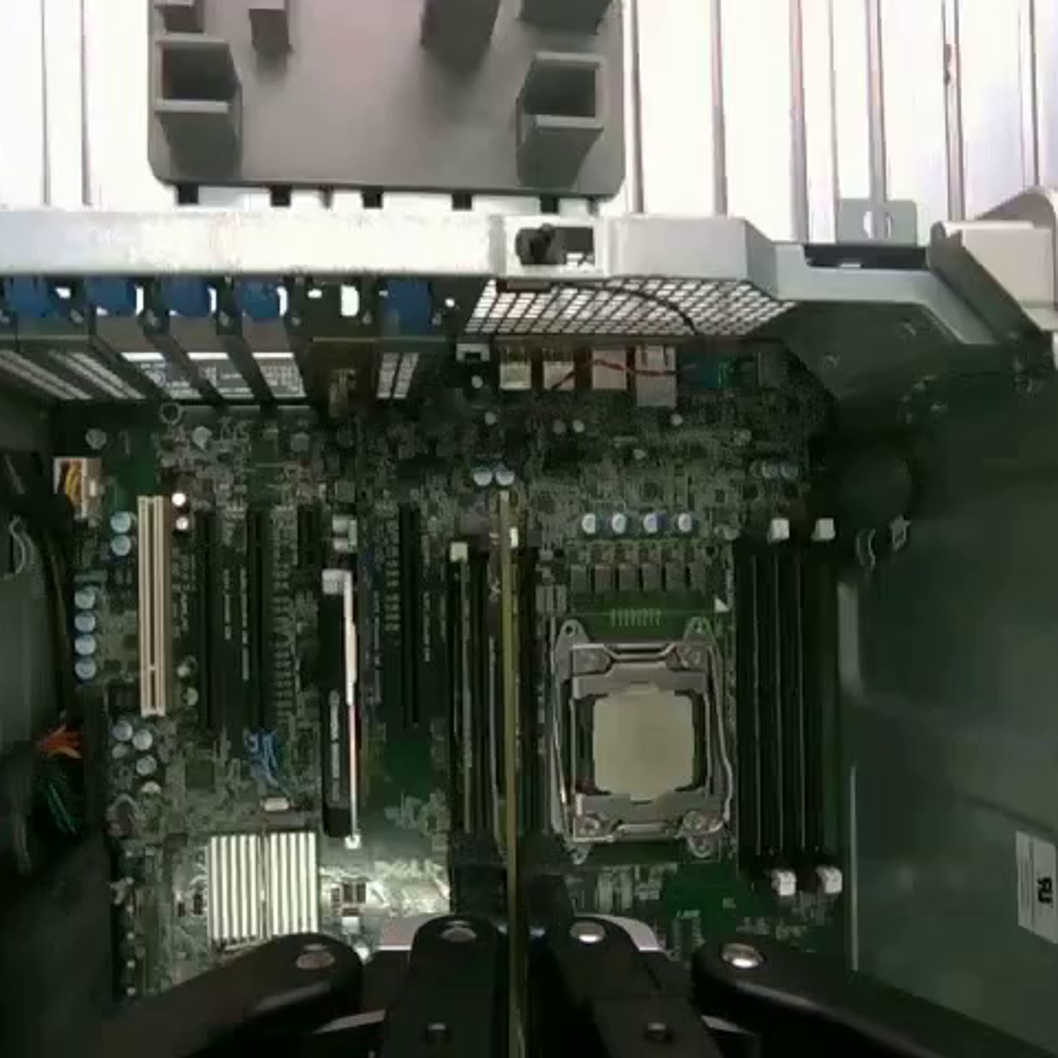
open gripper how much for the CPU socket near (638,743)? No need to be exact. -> The real-world width of the CPU socket near (638,743) is close to 7 cm.
